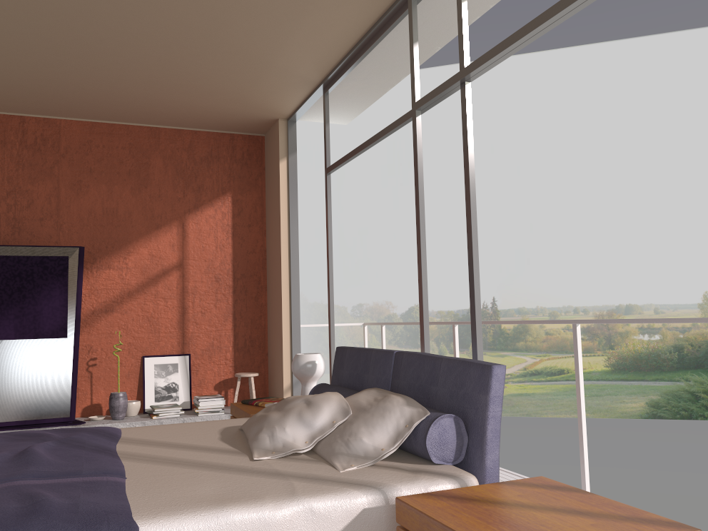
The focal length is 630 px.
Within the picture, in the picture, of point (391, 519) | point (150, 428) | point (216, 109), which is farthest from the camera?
point (216, 109)

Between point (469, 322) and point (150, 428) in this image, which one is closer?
point (150, 428)

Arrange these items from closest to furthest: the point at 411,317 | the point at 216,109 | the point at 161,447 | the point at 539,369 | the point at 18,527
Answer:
the point at 18,527 → the point at 161,447 → the point at 216,109 → the point at 539,369 → the point at 411,317

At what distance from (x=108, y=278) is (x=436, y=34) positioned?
151 inches

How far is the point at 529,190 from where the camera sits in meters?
22.1

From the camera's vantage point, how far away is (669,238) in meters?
20.6

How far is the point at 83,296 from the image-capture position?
19.9ft

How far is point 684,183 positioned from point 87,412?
20.2 m

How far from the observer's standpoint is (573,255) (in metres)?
21.5

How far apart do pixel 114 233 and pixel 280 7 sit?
314 cm

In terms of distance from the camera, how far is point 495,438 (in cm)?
234

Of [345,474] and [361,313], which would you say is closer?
[345,474]

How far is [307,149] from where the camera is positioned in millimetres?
24754

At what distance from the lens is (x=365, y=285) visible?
2363 cm

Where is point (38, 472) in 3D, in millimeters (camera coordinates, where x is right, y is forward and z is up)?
(-1139, 2280, -748)

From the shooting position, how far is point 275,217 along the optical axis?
647 centimetres

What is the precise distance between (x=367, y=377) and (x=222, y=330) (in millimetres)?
3473

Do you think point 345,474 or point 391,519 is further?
point 345,474

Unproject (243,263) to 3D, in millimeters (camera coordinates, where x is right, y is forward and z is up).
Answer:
(-1173, 6683, 19)

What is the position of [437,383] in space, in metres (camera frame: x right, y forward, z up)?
(0.35, 2.70, -0.50)

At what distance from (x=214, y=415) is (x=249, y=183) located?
8.06 feet

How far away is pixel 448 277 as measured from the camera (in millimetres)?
22714

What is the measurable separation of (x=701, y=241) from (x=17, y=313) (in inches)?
808
